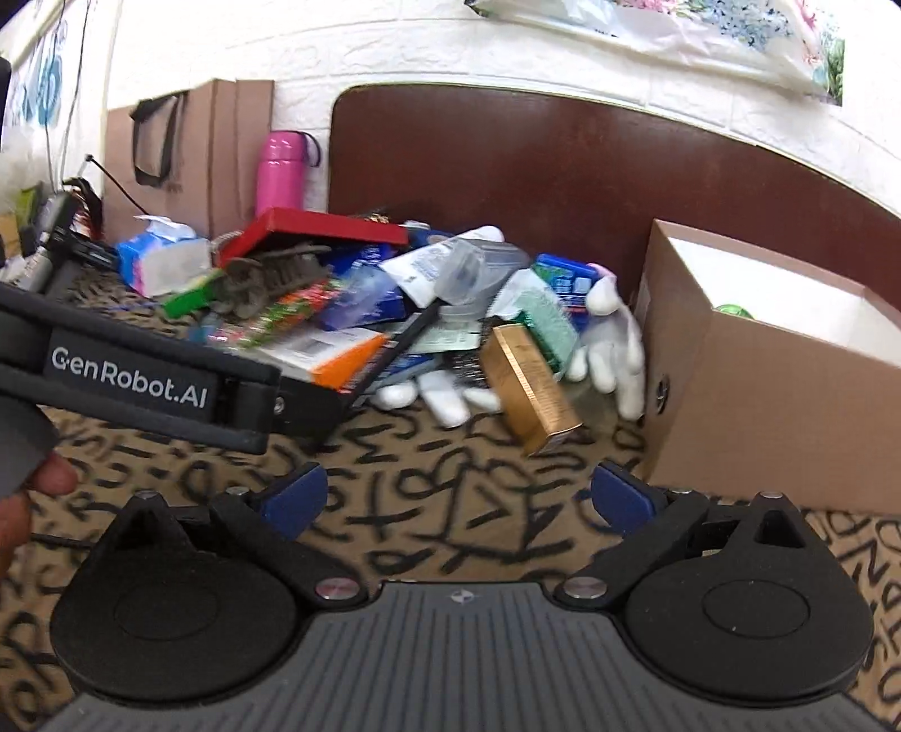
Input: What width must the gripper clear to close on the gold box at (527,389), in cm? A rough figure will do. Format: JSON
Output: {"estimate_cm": 4}
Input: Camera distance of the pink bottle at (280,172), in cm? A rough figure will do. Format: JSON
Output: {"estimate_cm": 46}
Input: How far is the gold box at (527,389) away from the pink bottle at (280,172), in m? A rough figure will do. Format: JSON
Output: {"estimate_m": 0.43}
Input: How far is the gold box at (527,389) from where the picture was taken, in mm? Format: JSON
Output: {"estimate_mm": 251}
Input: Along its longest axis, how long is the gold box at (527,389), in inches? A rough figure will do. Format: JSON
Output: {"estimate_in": 3}
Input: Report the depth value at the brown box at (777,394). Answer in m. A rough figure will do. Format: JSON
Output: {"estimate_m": 0.18}
